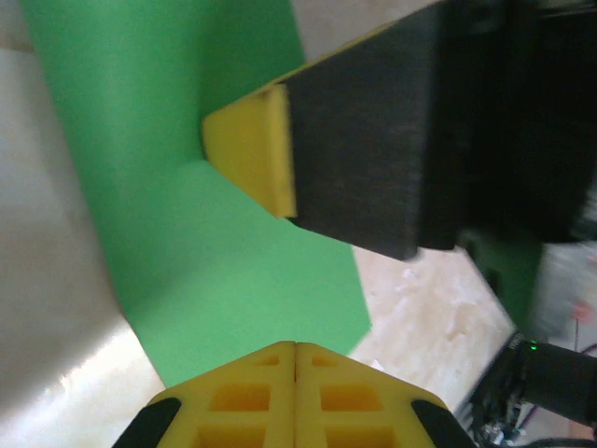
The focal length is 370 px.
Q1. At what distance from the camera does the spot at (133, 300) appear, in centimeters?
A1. 10.7 centimeters

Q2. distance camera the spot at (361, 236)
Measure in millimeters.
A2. 95 millimeters

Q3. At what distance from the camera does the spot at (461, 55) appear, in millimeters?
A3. 80 millimeters

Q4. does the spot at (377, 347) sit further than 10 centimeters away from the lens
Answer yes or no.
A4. yes

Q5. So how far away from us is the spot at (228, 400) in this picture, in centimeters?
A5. 7.2 centimeters

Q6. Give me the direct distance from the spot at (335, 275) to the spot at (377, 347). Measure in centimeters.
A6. 6.1 centimeters

